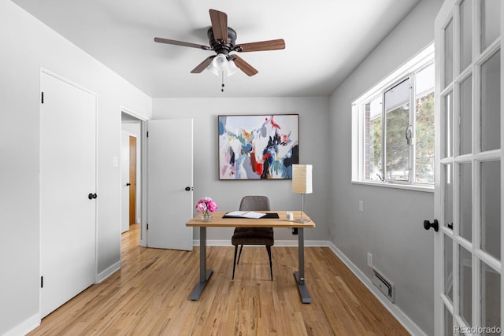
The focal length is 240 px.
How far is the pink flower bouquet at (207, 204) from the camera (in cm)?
246.3
